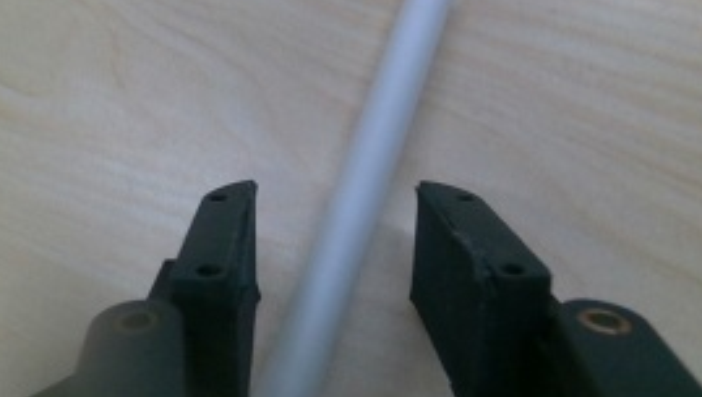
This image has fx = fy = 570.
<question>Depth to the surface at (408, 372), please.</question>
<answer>I'd say 113 millimetres.</answer>
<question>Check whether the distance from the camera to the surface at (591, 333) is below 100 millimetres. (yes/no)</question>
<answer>yes</answer>
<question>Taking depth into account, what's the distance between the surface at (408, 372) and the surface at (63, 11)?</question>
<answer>Roughly 117 millimetres.</answer>
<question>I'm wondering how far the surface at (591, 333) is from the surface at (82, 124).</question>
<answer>Around 110 millimetres, point to point.</answer>
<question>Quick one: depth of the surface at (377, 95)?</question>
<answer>Roughly 130 millimetres.</answer>
